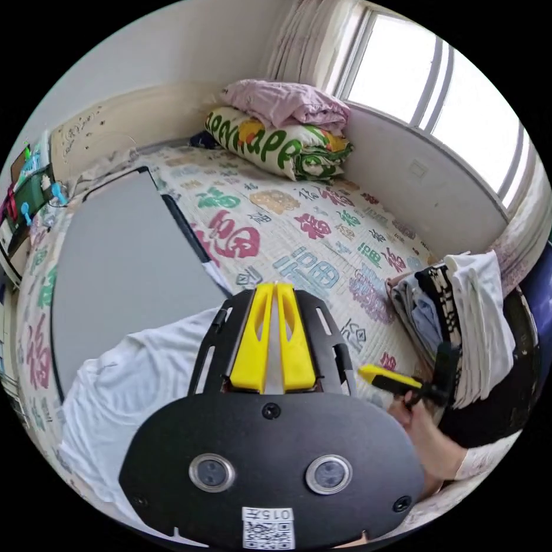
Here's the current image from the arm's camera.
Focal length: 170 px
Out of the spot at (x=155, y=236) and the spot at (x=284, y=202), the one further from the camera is the spot at (x=284, y=202).
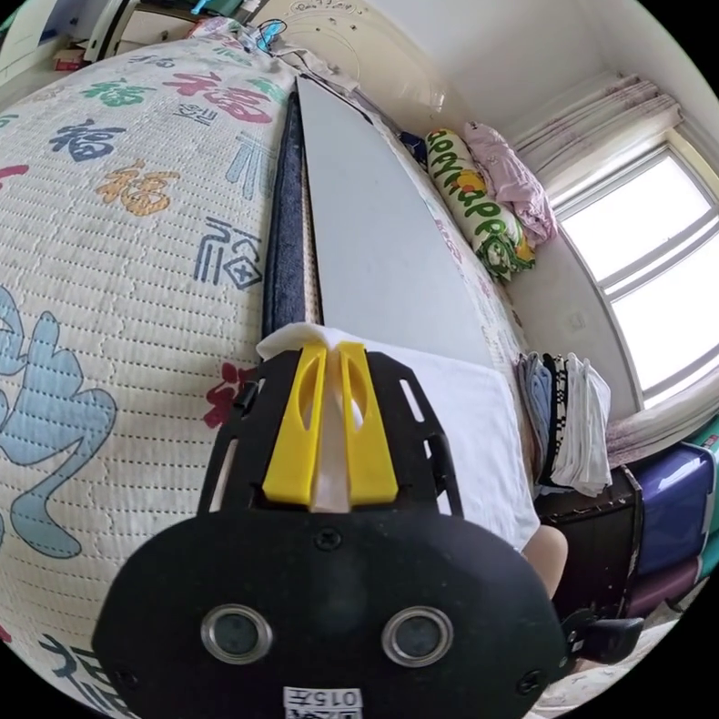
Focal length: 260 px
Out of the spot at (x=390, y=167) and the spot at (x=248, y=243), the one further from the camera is the spot at (x=390, y=167).
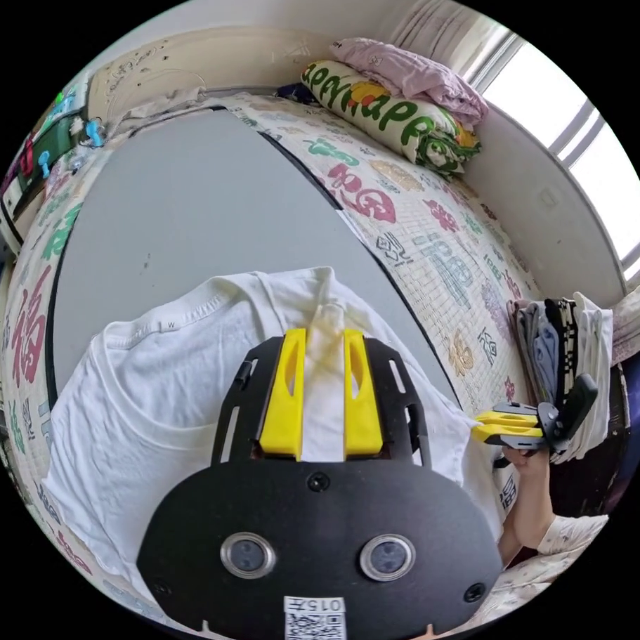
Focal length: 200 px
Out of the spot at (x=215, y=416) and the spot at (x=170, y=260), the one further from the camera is the spot at (x=170, y=260).
